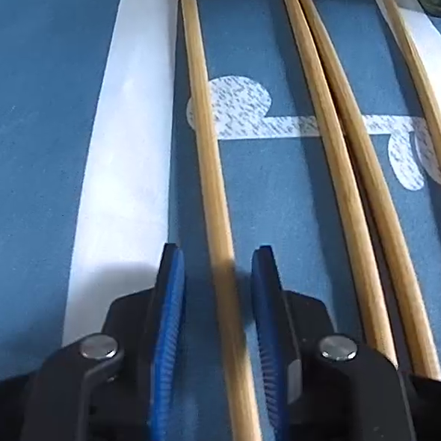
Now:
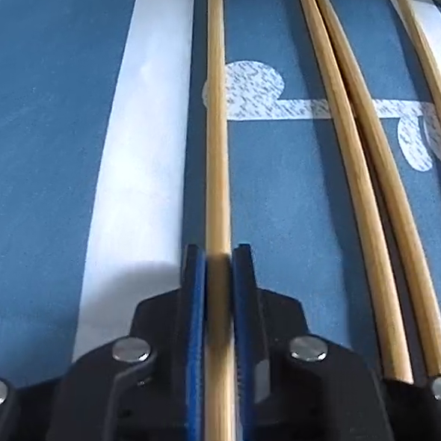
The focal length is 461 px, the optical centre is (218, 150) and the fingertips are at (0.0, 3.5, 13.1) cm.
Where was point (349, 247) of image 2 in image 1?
[338, 273]
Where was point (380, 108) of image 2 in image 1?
[370, 123]
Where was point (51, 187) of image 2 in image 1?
[32, 213]
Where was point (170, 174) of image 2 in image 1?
[154, 198]
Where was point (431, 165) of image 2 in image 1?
[423, 183]
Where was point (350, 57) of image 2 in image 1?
[338, 70]
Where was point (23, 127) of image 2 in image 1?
[3, 147]
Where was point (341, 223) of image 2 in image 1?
[331, 247]
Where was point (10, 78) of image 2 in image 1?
out of view
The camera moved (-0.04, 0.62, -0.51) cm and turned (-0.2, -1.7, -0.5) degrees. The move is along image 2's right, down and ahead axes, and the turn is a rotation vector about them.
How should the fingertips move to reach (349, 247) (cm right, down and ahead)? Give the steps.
Match in image 1: (338, 273)
Lens distortion: small
Corrected for the turn = (338, 273) rotated by (0.2, 1.7, 0.5) degrees = (352, 273)
Shift in y = 273 - 247 = 26 px
Pixels from centre = 273 - 150 = 123 px
Depth = (focal length * move down - pixels from centre * move ahead) / shift = (461 * 0.62 - 123 * (-0.51)) / 26 = (285.82 - (-62.73)) / 26 = 348.55 / 26 = 13.4 cm
Right of the camera ≈ 4.0 cm
Down from the camera ≈ 2.9 cm
From the fingertips = (right, down, depth) - fingertips = (4.0, 2.9, 13.4) - (0.0, 3.5, 13.1) = (4.0, -0.6, 0.3) cm
Would closing now pinch that exact spot? maybe
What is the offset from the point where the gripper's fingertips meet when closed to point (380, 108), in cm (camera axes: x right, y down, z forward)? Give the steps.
Match in image 1: (370, 123)
Lens distortion: too large to triangulate
Depth ≈ 16.7 cm
Right of the camera ≈ 6.2 cm
Down from the camera ≈ -1.6 cm
From the fingertips = (right, down, depth) - fingertips = (6.2, -1.6, 16.7) - (0.0, 3.5, 13.1) = (6.2, -5.1, 3.6) cm
Would closing now pinch that exact spot? no
